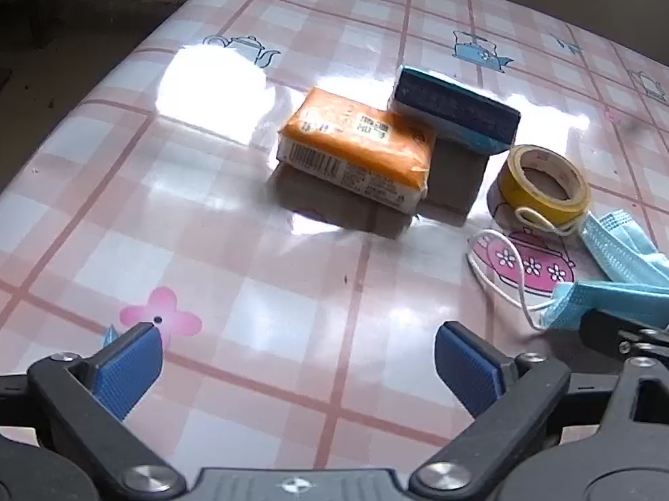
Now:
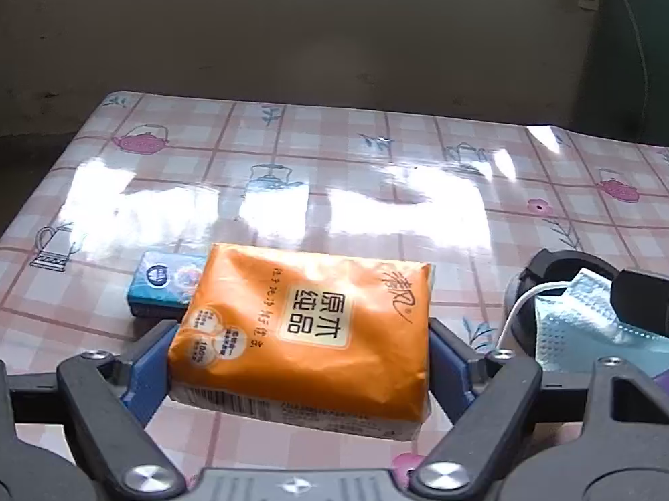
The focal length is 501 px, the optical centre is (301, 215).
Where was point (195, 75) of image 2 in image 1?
out of view
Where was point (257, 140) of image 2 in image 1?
[449, 8]
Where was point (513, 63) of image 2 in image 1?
[630, 26]
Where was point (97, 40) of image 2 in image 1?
out of view
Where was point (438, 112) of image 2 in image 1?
hidden
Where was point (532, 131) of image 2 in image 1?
out of view
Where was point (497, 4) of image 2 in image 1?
out of view
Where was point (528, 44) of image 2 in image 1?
[648, 11]
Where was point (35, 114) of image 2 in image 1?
out of view
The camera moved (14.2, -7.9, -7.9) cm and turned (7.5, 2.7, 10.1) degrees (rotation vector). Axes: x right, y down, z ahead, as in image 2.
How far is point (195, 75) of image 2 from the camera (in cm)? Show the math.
Same point in image 1: out of view, so can't triangulate
Depth by eye ≈ 113.8 cm
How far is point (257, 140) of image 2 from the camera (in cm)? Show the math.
Same point in image 1: (449, 8)
Lens distortion: too large to triangulate
Depth by eye ≈ 55.6 cm
